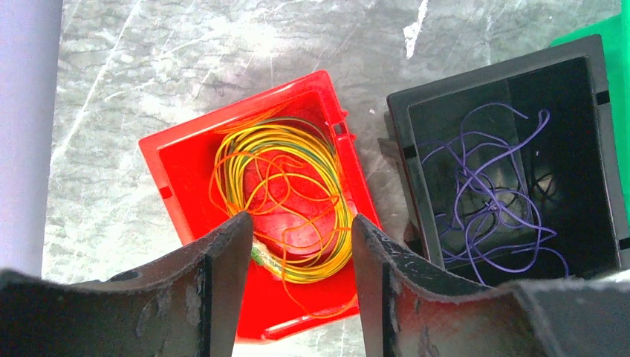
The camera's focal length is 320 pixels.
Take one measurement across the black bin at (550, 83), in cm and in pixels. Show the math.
Actual span ≈ 12.1 cm
Edges: (403, 184), (615, 153)
Apparent span = sqrt((615 - 403)^2 + (184 - 153)^2) = 214 px
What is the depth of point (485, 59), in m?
0.250
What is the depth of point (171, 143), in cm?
18.8
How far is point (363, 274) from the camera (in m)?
0.114
